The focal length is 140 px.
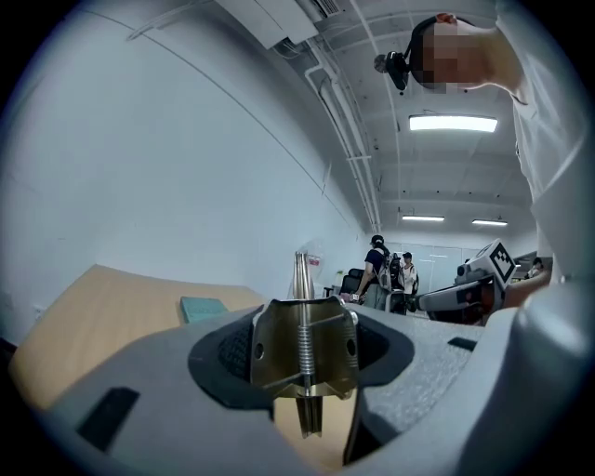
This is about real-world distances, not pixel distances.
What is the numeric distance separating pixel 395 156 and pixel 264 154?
3.162 meters

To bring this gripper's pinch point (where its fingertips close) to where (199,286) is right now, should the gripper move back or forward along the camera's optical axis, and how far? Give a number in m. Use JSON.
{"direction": "forward", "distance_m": 0.614}

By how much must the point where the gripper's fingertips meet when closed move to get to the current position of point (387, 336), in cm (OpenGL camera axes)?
(3.7, 0.2, 5.4)

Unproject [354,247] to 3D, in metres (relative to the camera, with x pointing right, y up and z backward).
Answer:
(1.563, -0.345, -3.806)

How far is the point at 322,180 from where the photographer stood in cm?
205.0

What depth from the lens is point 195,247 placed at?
765 millimetres

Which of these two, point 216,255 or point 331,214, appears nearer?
point 216,255

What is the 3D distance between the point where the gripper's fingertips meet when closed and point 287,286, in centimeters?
152.2

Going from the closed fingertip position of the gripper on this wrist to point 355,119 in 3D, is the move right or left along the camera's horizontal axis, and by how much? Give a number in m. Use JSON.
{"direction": "right", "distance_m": 0.748}

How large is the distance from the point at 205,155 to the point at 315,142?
5.379 feet

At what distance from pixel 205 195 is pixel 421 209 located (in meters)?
5.699

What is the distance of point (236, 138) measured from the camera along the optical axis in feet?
2.989

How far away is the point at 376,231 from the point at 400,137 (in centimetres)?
338.9

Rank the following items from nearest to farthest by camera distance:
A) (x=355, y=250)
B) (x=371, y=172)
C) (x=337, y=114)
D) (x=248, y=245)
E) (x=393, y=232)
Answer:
(x=248, y=245) < (x=337, y=114) < (x=371, y=172) < (x=355, y=250) < (x=393, y=232)

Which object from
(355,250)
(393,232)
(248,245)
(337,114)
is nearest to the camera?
(248,245)

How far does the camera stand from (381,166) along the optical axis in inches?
120.25

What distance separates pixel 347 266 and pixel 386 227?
282.1cm

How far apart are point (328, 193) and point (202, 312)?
224.9 cm

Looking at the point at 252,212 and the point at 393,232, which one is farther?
the point at 393,232

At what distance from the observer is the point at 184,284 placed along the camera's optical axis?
0.659 metres

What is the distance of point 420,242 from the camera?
4.019 metres

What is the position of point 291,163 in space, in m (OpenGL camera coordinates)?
(-0.088, 0.808, -1.458)

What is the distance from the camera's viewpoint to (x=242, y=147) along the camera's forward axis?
96.3 cm

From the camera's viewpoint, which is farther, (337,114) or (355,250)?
(355,250)

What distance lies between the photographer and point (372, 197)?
9.433ft

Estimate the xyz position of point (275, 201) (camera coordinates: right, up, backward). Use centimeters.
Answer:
(-22.8, 33.1, -131.5)

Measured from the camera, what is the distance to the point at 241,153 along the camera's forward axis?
0.963 m
